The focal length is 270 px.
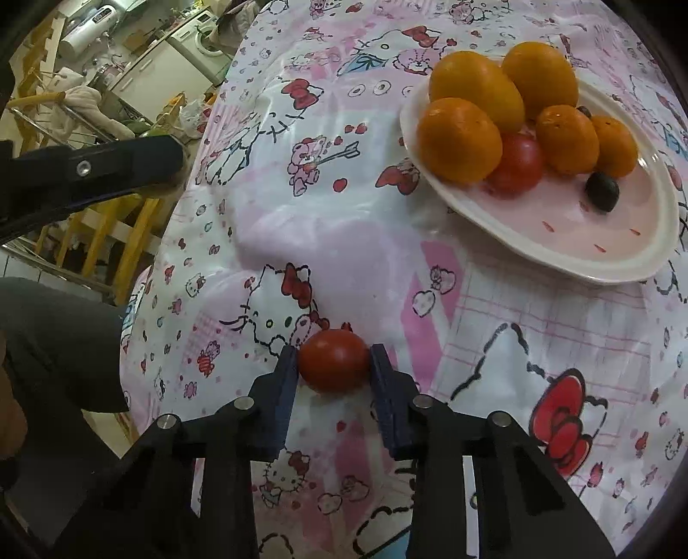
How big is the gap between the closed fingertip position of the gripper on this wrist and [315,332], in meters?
0.02

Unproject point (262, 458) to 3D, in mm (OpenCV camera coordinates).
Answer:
(-21, 51, 65)

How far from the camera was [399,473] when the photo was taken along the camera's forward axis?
97 mm

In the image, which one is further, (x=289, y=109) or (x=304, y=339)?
(x=289, y=109)

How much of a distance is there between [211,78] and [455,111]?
2729 millimetres

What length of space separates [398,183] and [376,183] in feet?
0.04

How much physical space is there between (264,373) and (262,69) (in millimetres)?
382

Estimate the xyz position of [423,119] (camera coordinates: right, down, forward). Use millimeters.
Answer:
(42, -78, 102)

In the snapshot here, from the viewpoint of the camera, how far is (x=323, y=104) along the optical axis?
182 mm

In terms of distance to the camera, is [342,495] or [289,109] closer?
[342,495]

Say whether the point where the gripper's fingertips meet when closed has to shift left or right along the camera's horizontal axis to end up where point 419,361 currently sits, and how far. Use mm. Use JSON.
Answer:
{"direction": "right", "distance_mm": 39}

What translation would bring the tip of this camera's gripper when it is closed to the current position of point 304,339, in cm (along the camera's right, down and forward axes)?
(-1.6, -0.8, 0.9)

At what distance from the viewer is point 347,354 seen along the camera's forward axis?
0.11m

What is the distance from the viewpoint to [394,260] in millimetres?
132

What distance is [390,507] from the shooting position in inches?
3.53

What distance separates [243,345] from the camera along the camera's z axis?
147 mm

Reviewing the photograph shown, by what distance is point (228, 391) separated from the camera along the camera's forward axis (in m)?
0.14

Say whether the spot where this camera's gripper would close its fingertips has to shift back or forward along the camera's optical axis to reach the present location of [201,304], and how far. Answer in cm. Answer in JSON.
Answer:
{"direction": "forward", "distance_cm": 3.1}

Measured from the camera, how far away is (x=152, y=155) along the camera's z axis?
2.72 inches

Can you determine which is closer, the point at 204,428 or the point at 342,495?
the point at 204,428

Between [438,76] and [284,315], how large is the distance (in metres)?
0.17

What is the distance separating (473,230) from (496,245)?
0.55 inches

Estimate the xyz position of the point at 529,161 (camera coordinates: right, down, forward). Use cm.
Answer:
(10.1, -6.5, 9.8)

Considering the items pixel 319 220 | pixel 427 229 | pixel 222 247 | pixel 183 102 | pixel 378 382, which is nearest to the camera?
pixel 378 382

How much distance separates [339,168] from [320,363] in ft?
0.39

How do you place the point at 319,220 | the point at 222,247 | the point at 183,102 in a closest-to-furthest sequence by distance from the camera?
the point at 319,220
the point at 222,247
the point at 183,102

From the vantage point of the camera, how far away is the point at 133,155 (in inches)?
2.49
